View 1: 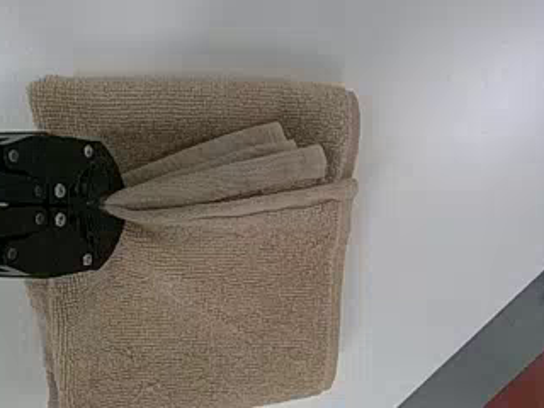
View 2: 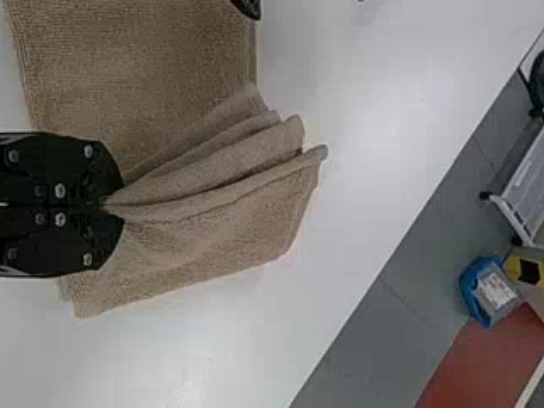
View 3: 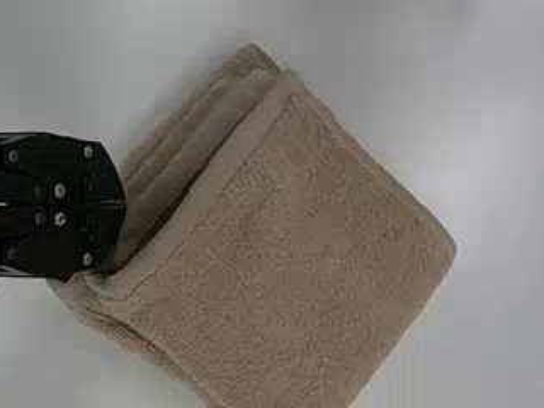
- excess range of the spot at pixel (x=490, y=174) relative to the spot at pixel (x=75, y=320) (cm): 10.5
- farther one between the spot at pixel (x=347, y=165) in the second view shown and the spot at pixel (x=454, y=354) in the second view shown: spot at pixel (x=454, y=354) in the second view shown
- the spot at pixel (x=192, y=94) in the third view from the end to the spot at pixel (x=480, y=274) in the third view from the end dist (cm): 27.2
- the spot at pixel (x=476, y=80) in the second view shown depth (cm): 46.9
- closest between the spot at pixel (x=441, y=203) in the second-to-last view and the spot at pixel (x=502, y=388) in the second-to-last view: spot at pixel (x=441, y=203) in the second-to-last view
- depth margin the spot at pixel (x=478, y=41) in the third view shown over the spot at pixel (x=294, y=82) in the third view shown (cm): 9.9
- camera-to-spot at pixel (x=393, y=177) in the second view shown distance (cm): 42.9
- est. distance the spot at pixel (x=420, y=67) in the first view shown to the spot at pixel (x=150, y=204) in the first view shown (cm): 19.6
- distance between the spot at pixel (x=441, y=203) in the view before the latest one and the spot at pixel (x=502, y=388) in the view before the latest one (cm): 133.5
